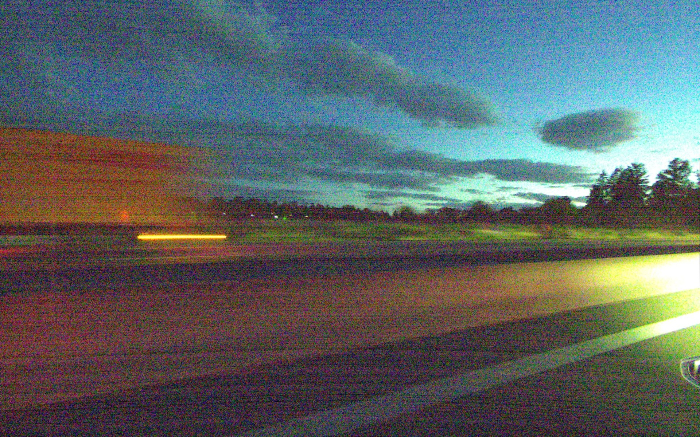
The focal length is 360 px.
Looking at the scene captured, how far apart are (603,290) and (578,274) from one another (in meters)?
0.74

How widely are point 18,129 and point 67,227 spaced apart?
3.26 meters

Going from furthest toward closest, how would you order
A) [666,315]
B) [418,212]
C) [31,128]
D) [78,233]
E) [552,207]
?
[552,207] > [418,212] > [78,233] > [31,128] > [666,315]

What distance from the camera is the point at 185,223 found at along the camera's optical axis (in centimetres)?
1377

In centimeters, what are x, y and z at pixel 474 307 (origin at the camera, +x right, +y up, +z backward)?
(175, -119, -514)

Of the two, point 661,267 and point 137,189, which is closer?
point 661,267

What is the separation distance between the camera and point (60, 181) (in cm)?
1182

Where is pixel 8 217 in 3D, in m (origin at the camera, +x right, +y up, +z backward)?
(-10.75, 0.11, -11.21)

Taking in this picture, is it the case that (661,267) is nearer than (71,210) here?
Yes

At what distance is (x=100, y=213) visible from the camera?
12387mm

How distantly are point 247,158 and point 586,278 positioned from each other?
12.5 m

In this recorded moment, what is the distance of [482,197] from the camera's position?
48542 millimetres

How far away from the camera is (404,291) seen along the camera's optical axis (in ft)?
15.2

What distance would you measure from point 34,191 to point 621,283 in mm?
16368

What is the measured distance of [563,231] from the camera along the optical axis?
43455 millimetres

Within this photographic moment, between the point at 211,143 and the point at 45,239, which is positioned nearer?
the point at 45,239

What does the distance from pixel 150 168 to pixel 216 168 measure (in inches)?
89.3

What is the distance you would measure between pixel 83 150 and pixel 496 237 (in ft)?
102

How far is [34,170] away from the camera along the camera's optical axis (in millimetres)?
11486

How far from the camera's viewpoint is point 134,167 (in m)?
12.8

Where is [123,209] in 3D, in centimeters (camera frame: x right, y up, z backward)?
(-812, 40, -1273)

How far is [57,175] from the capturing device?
11.8 m

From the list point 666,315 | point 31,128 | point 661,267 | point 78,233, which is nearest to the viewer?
point 666,315
